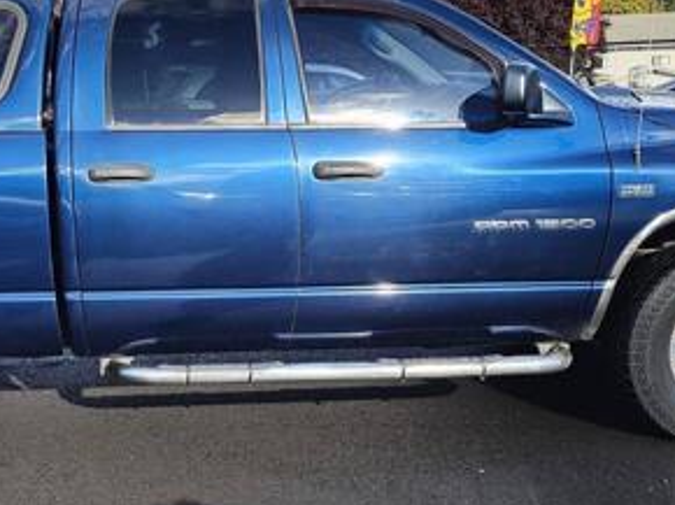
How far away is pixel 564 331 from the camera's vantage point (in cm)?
432

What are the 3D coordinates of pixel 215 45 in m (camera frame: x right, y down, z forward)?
(-0.51, -0.86, 3.95)

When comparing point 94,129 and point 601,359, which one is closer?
point 94,129

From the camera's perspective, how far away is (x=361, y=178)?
387 centimetres

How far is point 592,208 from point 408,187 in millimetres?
779

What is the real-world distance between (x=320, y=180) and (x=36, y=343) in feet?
4.39

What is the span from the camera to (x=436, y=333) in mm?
4214

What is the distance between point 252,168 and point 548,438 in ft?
6.06

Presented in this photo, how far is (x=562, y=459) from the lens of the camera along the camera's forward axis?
4.24 metres

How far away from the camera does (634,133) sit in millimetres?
4211

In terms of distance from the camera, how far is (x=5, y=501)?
3.59 m

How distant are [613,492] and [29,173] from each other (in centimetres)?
259

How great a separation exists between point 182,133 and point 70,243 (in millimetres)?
621

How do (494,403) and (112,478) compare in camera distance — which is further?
(494,403)

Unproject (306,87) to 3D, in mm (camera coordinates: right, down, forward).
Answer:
(-135, -676, 3956)

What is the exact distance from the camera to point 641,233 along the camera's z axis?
420 cm

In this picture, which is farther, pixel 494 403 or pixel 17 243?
pixel 494 403

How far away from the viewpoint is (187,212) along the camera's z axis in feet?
12.3

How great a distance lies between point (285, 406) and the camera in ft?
15.6

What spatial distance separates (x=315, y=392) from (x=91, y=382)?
3.89 feet

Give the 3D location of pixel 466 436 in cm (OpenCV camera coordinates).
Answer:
(57, 83, 448)
